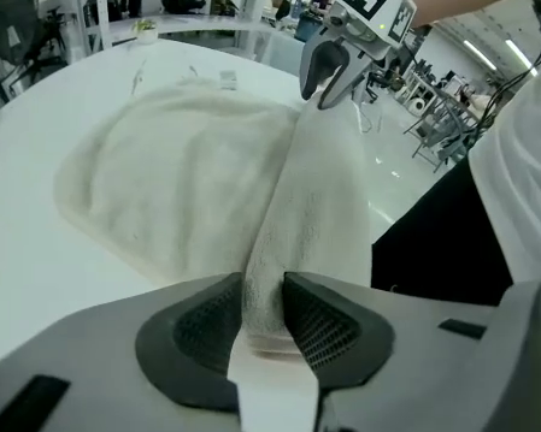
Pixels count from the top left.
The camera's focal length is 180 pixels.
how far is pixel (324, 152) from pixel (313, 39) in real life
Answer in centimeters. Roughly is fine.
19 cm.

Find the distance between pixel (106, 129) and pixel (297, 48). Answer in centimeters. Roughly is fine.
162 cm.

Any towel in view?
Yes.

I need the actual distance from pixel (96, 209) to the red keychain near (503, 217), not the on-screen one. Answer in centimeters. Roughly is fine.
No red keychain visible.

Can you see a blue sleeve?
No.

